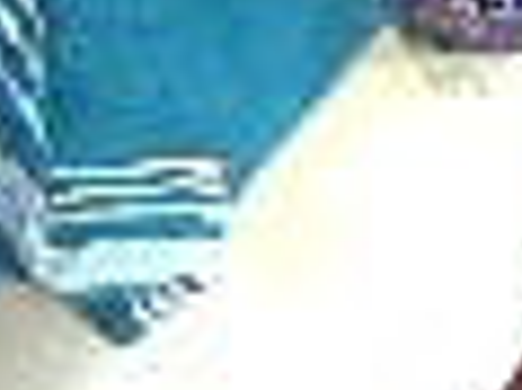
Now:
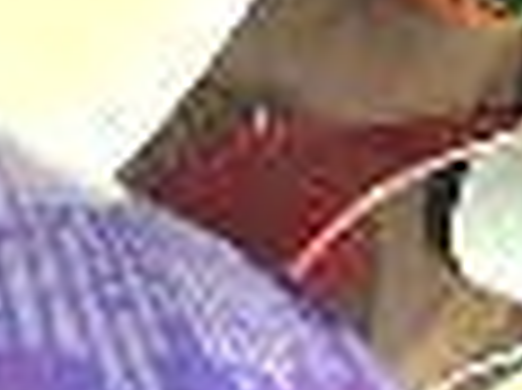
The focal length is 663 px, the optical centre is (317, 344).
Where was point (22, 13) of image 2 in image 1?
[451, 181]
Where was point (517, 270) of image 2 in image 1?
out of view
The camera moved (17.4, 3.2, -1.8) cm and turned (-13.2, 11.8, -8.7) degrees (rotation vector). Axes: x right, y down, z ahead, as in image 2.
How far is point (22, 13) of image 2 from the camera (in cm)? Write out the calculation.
Match in image 1: (451, 181)
Lens distortion: too large to triangulate
Estimated depth: about 31.1 cm
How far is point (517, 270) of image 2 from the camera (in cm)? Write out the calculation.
Match in image 1: out of view, so can't triangulate
Estimated depth: about 171.8 cm
